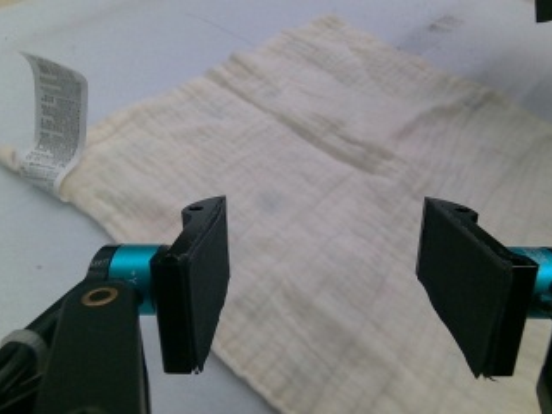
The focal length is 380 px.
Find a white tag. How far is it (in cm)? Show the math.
Location: (42, 163)
Opposite edges: (27, 180), (65, 67)
Size in the image = sqrt((65 - 27)^2 + (180 - 67)^2) = 119 px
Physical size: about 6.9 cm
Depth = focal length * physical size / size in the image = 380 * 6.9 / 119 = 22.0 cm
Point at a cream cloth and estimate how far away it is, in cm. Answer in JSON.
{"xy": [325, 130], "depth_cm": 26.8}
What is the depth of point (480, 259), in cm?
7.7
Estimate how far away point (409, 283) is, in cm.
20.1
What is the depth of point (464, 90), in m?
0.32
